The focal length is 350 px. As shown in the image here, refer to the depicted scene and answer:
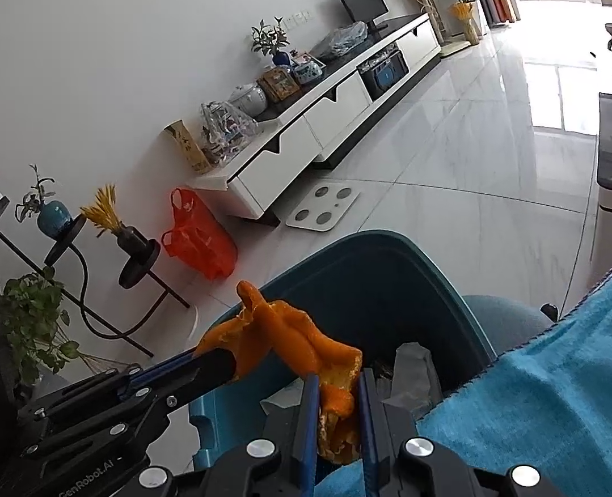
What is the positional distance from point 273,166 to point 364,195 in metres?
0.42

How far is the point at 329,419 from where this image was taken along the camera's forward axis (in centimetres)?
9.7

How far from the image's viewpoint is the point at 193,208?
4.872 feet

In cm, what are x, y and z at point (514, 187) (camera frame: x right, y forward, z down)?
(73.2, 107.6, -24.3)

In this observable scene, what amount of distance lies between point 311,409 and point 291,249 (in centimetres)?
134.6

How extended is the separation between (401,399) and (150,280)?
1528 mm

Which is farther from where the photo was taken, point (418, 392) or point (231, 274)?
point (231, 274)

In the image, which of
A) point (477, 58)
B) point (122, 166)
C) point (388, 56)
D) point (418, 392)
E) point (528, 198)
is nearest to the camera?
point (418, 392)

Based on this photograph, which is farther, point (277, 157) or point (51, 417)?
point (277, 157)

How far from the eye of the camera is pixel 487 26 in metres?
2.37

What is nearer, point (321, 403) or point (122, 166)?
point (321, 403)

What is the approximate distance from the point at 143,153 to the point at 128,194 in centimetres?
19.6

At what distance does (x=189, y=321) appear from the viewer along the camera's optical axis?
4.826ft

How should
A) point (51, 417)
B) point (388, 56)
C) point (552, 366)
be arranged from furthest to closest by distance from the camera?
point (388, 56) → point (51, 417) → point (552, 366)

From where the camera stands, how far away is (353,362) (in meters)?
0.12

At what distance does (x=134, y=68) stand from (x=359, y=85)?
114.6 cm

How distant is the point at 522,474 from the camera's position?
52mm

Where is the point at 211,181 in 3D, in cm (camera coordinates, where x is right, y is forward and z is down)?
(-40.8, 144.9, -29.6)

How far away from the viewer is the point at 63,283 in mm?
1206

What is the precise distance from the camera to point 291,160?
61.83 inches

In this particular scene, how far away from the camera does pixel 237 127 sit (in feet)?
5.05

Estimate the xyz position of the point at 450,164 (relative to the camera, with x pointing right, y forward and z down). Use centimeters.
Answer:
(58.4, 132.9, -36.5)

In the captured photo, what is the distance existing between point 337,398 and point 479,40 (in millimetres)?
3194
